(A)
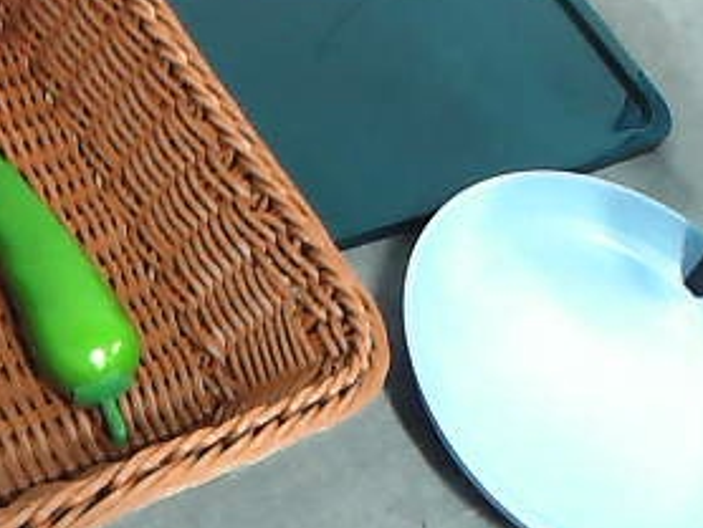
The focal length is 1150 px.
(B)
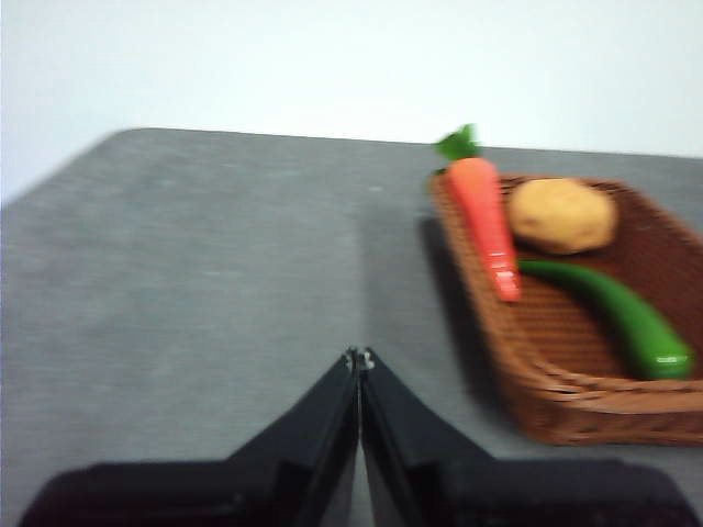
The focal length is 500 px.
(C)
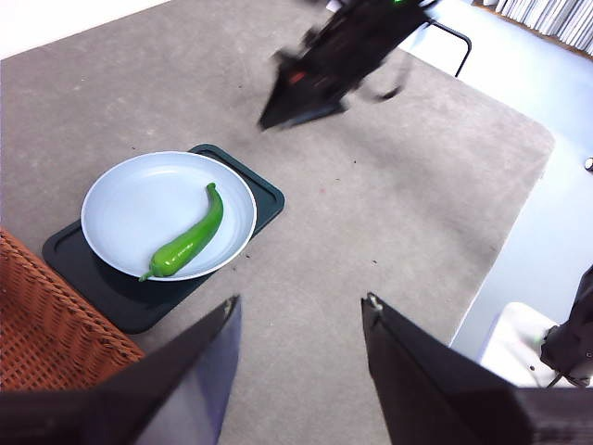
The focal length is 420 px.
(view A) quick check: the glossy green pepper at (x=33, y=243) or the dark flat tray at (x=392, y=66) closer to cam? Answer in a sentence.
It looks like the glossy green pepper is nearer.

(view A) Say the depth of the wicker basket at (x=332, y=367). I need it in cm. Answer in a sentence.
I'd estimate 37.4 centimeters.

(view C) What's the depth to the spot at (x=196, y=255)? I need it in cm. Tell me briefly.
49.8 centimeters or so.

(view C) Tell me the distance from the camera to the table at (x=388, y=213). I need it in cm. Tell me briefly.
Maybe 60.7 centimeters.

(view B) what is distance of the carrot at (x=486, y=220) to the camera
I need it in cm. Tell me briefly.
Estimated at 40.0 centimeters.

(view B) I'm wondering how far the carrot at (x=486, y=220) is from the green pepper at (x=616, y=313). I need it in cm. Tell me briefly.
Close to 11.9 centimeters.

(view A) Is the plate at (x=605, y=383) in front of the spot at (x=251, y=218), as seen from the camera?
no

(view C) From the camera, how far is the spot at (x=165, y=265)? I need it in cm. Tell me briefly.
Somewhere near 45.8 centimeters.

